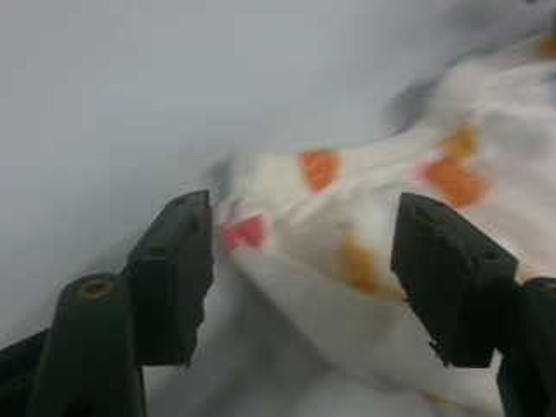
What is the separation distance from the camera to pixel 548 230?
0.406ft

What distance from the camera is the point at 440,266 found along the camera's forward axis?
8.0cm

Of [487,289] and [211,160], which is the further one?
[211,160]

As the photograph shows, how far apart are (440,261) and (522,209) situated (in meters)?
0.069

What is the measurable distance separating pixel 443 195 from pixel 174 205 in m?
0.097

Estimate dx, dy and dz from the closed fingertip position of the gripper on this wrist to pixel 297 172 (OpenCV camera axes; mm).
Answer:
(0, -21, 29)

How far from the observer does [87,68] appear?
14.1 centimetres

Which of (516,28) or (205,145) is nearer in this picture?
(205,145)

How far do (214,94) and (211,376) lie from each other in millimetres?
103

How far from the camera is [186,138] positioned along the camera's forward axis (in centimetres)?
14.1

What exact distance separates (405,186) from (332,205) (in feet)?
0.101

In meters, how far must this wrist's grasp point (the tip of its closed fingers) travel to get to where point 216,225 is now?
0.034

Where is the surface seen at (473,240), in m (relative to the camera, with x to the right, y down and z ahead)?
(0.039, 0.006, 0.077)

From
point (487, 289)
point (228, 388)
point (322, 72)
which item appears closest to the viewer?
point (487, 289)

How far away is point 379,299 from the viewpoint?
0.102 m

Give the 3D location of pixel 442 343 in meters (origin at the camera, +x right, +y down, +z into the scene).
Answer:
(0.034, 0.028, 0.079)

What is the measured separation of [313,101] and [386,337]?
101 mm

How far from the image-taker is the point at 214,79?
0.500 feet

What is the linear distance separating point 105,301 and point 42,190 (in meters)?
0.080

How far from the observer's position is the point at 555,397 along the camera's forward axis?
0.053 metres

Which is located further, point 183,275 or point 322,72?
point 322,72

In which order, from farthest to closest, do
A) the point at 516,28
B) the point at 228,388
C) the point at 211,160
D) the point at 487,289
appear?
the point at 516,28 > the point at 211,160 > the point at 228,388 > the point at 487,289

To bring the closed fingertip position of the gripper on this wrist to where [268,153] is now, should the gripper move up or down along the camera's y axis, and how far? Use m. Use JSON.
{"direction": "up", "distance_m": 0.028}

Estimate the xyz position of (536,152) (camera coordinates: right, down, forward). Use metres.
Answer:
(0.093, -0.020, 0.137)

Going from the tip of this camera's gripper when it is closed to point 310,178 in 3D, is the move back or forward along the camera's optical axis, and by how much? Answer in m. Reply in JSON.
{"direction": "forward", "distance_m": 0.029}

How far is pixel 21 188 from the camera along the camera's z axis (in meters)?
0.121

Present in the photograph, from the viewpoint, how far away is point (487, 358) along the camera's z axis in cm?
7.5
